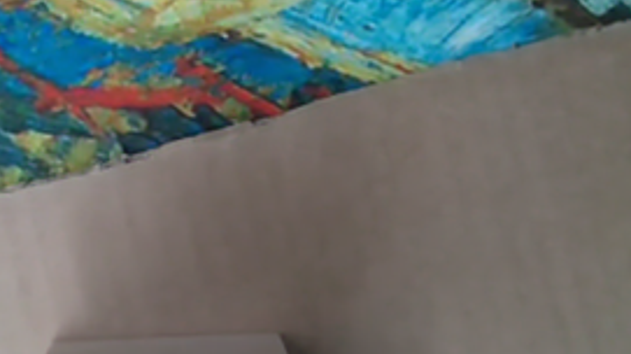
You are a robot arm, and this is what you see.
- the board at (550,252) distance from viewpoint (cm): 28.4
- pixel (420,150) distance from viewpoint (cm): 27.7
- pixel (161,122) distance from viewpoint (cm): 27.0
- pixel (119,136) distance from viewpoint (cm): 26.9
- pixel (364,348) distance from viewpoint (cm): 27.9
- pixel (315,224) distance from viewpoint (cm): 27.4
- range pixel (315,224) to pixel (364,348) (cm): 3.5
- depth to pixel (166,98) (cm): 27.0
